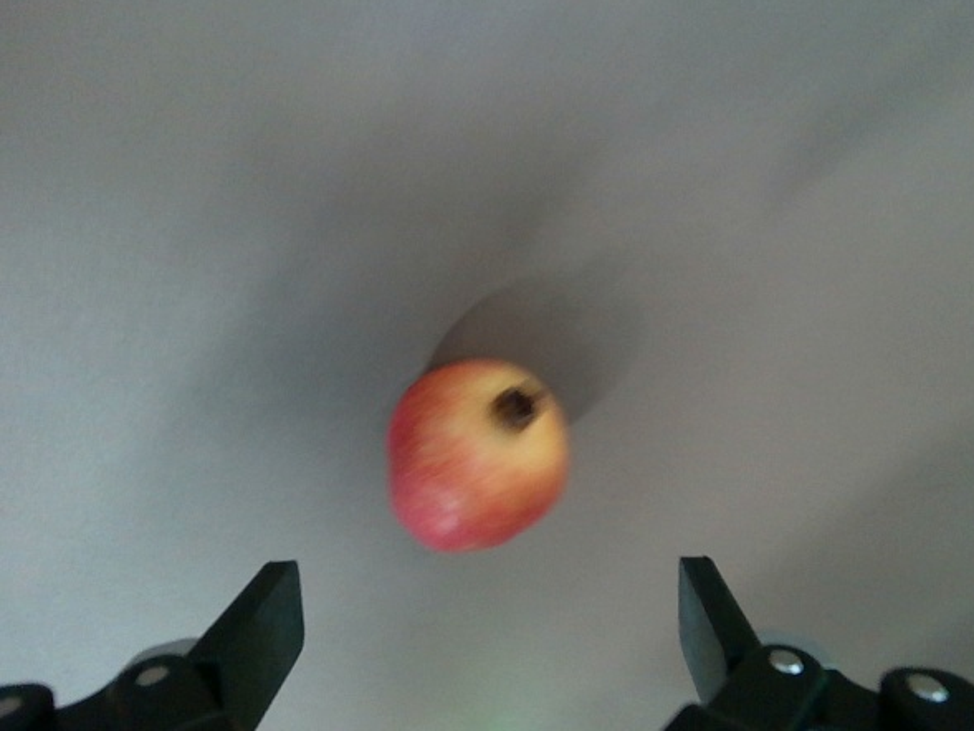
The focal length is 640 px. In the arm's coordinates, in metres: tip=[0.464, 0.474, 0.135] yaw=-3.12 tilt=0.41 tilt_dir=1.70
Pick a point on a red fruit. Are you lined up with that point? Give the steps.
Red fruit: pixel (480, 450)
Where the gripper would land: (489, 321)
Error right in the image ≈ -0.005 m
Error up in the image ≈ -0.024 m
Image right, in the arm's axes = (cos(yaw), sin(yaw)) = (cos(-3.12), sin(-3.12)) = (-1.000, -0.022)
Image up, in the arm's axes = (-sin(yaw), cos(yaw)) = (0.022, -1.000)
Move = error right × image right + error up × image up = -0.005 × (-1.000, -0.022) + (-0.024) × (0.022, -1.000) = (0.004, 0.024) m
Target = tip + move = (0.464, 0.474) + (0.004, 0.024) = (0.468, 0.498) m
Length of the move = √(0.004² + 0.024²) = 0.024 m
Lined up (within 0.02 m)? 0.024 ≥ 0.02, so no
